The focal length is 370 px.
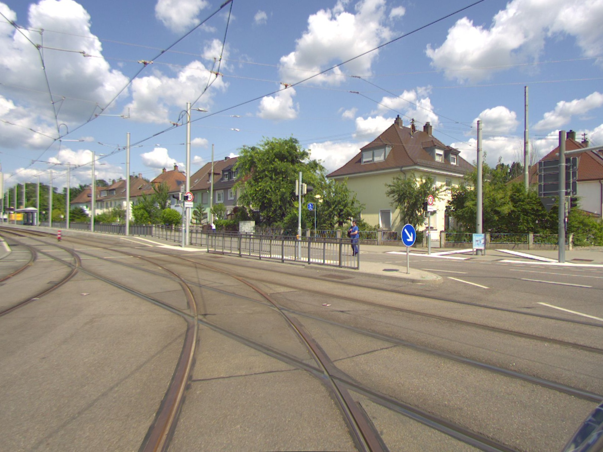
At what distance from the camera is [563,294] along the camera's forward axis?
776cm

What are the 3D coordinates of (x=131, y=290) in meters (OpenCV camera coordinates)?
(-3.69, 1.34, 8.19)

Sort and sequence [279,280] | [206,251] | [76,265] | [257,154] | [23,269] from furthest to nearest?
1. [257,154]
2. [206,251]
3. [76,265]
4. [23,269]
5. [279,280]

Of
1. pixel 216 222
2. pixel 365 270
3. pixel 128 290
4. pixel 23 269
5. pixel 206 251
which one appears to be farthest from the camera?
pixel 216 222

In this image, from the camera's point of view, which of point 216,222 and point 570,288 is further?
point 216,222

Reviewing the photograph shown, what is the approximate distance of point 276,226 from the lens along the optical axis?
35.1m

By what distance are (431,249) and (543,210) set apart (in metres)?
8.93

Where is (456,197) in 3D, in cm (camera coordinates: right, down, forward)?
(1150, -205, 2760)

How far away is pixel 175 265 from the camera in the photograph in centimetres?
1272

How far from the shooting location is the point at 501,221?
26652mm

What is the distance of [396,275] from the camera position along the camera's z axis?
974 cm

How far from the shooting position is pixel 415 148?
108 ft

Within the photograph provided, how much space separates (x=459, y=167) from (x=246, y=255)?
2515 centimetres

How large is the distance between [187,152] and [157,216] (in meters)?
39.6

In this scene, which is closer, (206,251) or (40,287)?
(40,287)

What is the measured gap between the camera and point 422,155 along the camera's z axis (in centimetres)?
3226

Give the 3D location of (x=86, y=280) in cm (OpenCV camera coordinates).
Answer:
(-536, 130, 945)

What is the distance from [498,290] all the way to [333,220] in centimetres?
2650

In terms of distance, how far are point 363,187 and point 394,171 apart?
12.2ft

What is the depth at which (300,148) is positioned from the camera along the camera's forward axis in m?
40.2

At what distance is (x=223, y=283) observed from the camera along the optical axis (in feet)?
29.6

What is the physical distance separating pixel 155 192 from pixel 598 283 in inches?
2400

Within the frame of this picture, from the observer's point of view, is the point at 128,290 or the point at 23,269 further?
the point at 23,269
